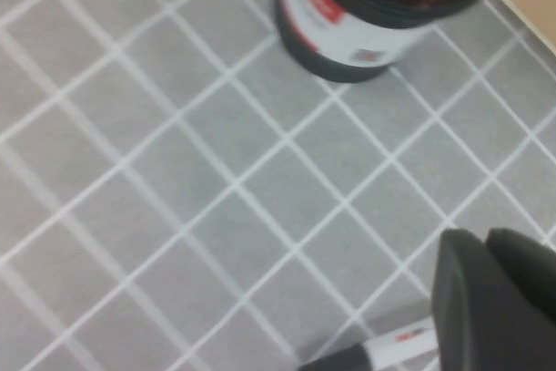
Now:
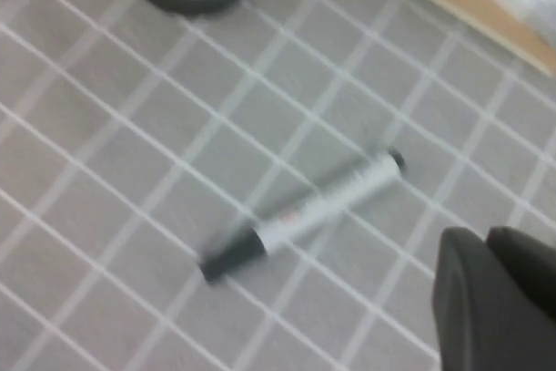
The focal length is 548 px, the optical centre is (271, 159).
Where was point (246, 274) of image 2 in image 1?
out of view
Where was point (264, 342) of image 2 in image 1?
out of view
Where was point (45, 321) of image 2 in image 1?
out of view
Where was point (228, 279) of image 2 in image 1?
out of view
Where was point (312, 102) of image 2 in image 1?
[450, 206]
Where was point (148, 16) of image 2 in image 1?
[285, 71]
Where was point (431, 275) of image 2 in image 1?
out of view
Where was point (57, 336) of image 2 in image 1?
out of view
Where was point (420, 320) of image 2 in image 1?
out of view
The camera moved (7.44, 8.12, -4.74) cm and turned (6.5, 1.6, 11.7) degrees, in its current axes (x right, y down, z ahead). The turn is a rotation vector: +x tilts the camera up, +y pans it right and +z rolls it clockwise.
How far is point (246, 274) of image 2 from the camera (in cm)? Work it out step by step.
Same point in image 1: out of view, so can't triangulate
Depth ≈ 32.7 cm
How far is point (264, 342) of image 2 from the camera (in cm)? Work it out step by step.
Same point in image 1: out of view, so can't triangulate
Depth ≈ 31.7 cm
